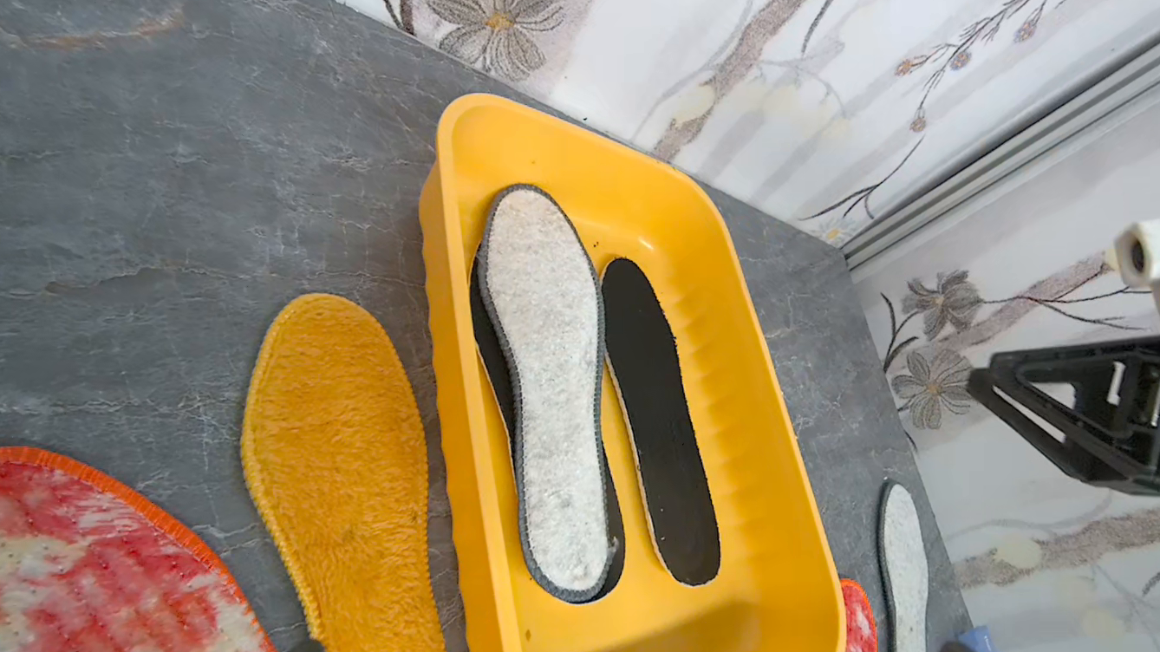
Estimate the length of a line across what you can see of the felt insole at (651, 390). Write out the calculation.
Actual span ≈ 22.9 cm
Edge pixels: (618, 258), (700, 584)
Apparent span = √((700 − 618)² + (584 − 258)²) = 336 px
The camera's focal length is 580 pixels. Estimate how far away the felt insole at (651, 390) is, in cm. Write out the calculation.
Distance from the camera = focal length × actual span ÷ apparent span = 580 × 22.9 ÷ 336 = 39.5 cm
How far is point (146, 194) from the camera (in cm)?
26.6
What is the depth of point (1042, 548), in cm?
66.2
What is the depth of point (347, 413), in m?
0.28
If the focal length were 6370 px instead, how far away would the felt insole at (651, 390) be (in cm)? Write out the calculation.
Distance from the camera = focal length × actual span ÷ apparent span = 6370 × 22.9 ÷ 336 = 434.1 cm
